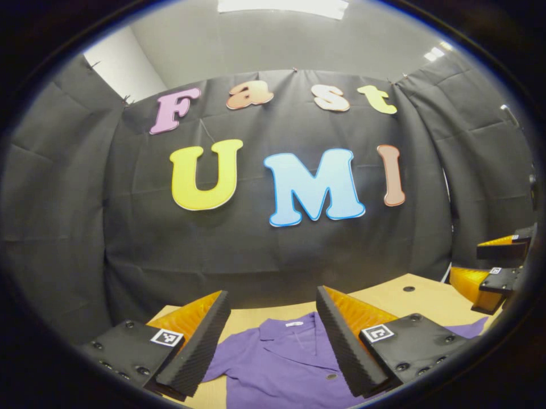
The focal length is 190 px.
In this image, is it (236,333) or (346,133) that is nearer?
(236,333)

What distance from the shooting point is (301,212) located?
2.191 feet

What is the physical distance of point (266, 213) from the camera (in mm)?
667

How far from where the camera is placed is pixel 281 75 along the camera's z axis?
91.4 cm

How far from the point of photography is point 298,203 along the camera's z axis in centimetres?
67.8

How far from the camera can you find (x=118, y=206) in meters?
0.677

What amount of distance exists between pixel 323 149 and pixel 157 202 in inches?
30.48

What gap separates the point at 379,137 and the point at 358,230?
0.537 m

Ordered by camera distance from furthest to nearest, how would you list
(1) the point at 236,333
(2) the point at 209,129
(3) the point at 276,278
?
(2) the point at 209,129
(3) the point at 276,278
(1) the point at 236,333

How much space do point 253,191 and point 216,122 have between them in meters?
0.487

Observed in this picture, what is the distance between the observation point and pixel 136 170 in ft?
2.384

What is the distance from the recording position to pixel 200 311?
0.325 feet

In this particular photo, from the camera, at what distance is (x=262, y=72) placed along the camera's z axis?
93.5 cm

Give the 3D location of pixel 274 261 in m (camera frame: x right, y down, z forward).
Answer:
(0.008, 0.242, 0.647)

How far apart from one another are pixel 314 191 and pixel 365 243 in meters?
0.324

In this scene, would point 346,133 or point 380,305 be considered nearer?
point 380,305

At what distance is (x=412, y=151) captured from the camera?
0.723 m

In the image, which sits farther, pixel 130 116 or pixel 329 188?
pixel 130 116

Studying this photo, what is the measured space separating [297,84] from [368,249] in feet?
3.476

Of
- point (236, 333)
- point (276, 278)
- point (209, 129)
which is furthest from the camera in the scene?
point (209, 129)

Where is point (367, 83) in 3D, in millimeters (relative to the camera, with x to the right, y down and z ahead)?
(641, -934, 836)

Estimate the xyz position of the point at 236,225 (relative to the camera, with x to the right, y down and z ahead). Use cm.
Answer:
(-13.4, 8.9, 65.8)
